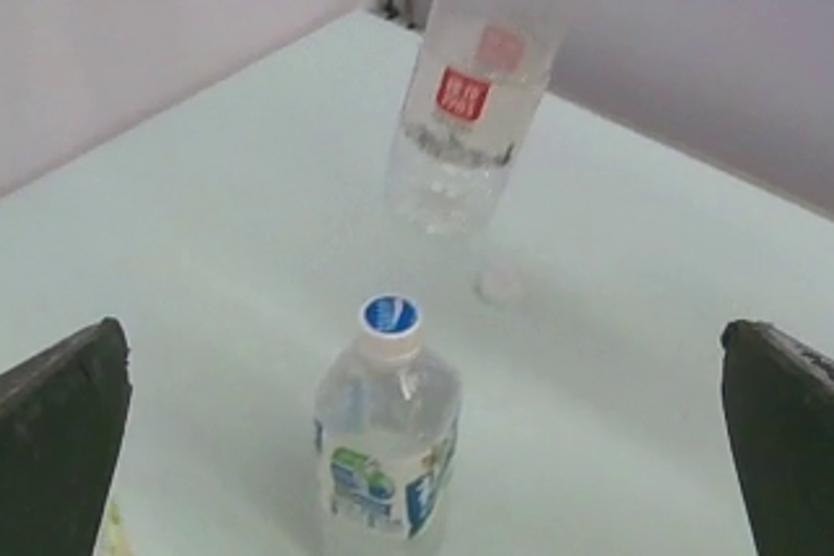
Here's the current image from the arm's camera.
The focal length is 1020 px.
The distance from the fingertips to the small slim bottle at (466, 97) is 347 mm.
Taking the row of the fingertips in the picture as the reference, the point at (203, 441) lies below it.
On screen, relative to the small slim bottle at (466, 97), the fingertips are lower.
